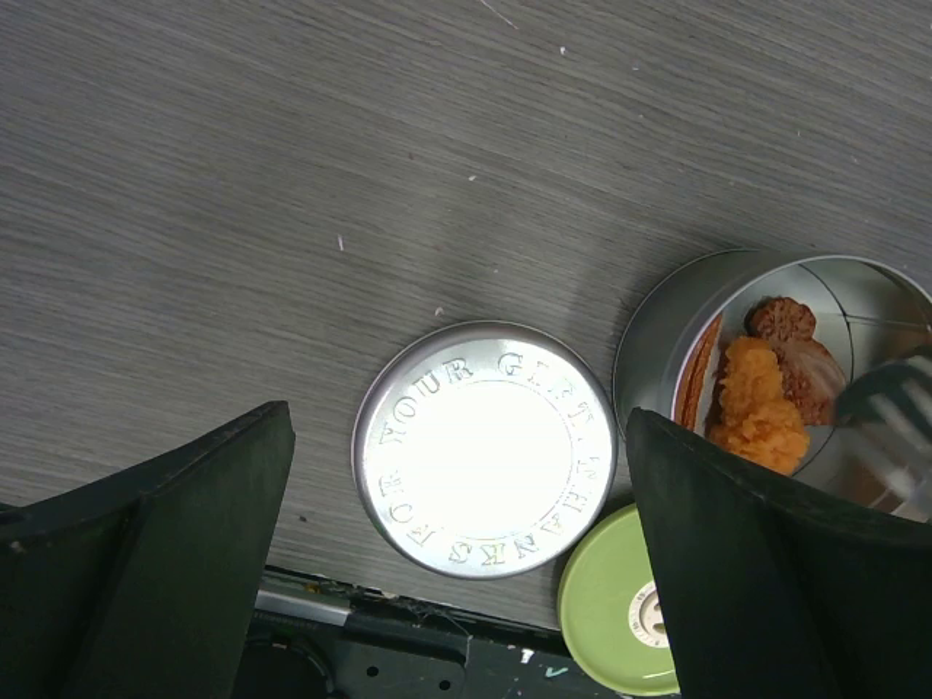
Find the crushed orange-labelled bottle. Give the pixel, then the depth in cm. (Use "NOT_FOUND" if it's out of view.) NOT_FOUND
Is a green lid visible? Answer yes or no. yes
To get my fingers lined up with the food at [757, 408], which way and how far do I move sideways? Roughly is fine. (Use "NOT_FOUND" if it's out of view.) right 14 cm
